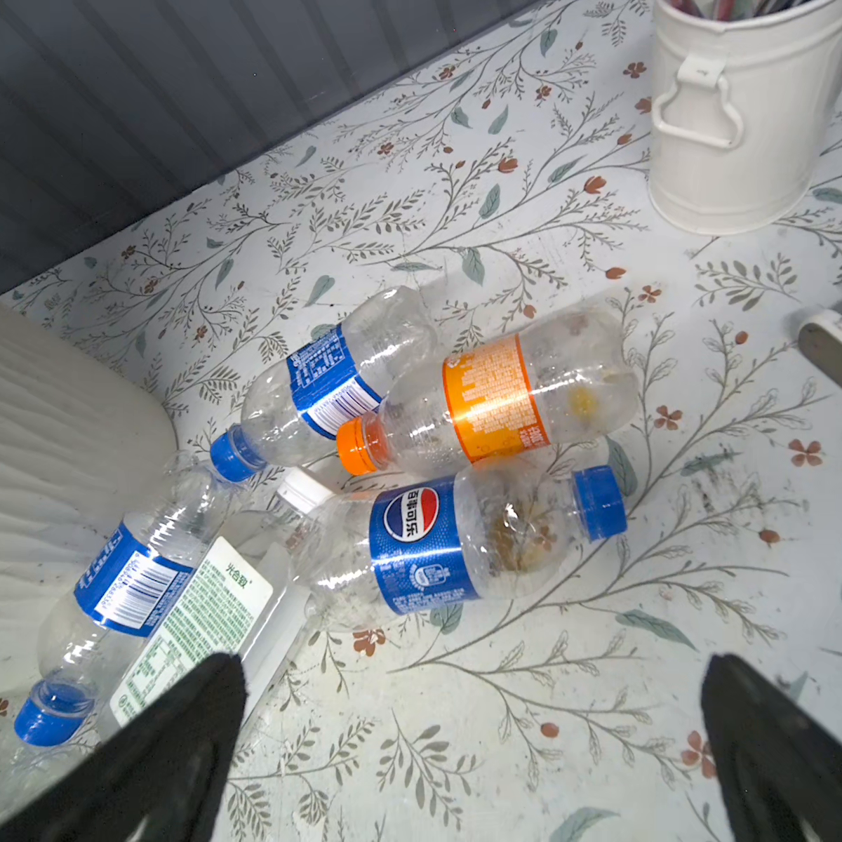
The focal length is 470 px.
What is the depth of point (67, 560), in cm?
27.1
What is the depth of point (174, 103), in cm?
46.8
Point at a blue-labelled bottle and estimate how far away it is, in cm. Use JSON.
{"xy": [332, 381], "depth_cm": 26.3}
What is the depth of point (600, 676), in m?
0.215
